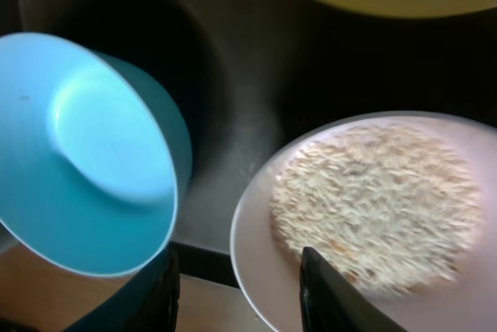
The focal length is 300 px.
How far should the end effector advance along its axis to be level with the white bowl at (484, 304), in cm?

It's 2.2 centimeters.

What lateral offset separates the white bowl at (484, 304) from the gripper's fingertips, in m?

0.109 meters to the right or so.

